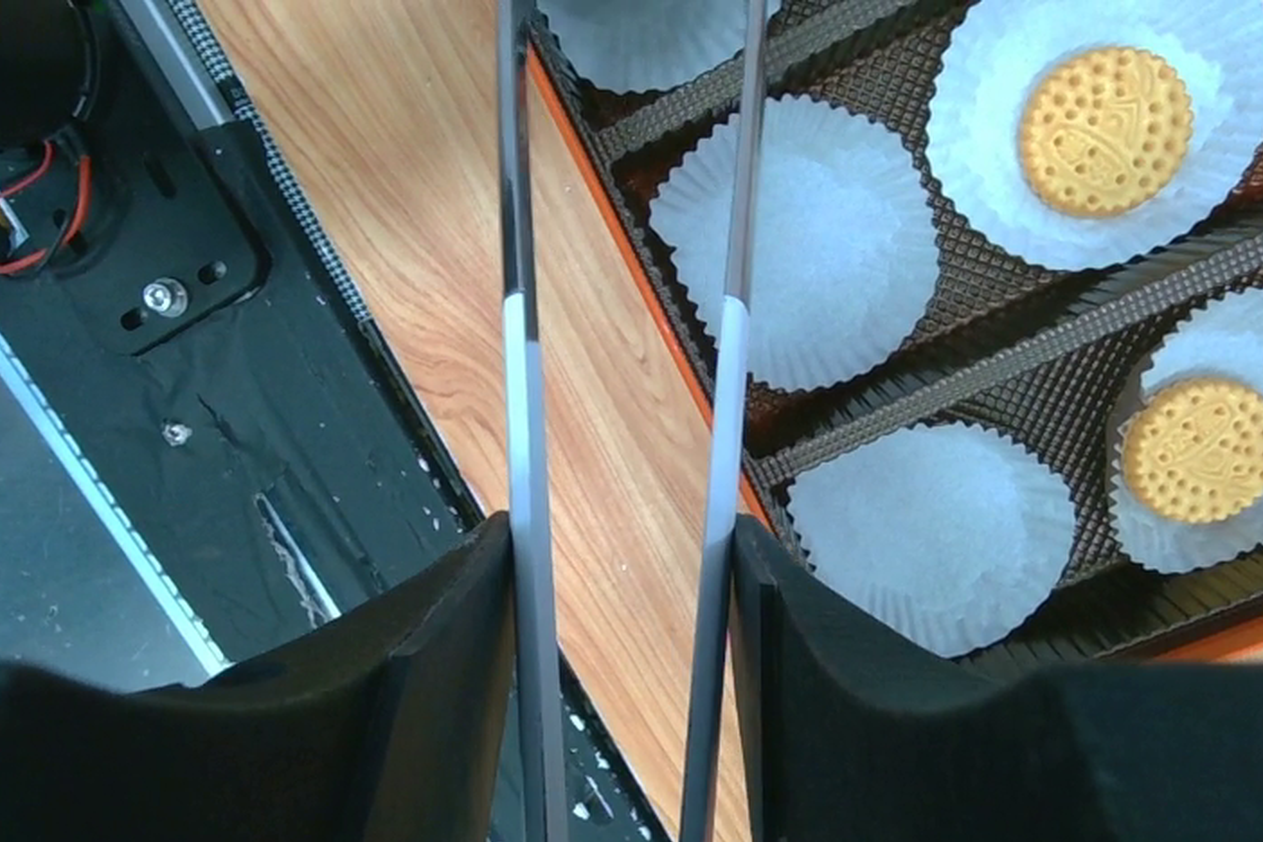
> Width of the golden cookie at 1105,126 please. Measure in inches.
Approximately 1.9 in.
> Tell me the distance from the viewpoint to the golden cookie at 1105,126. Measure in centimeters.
It's about 23.0 cm away.
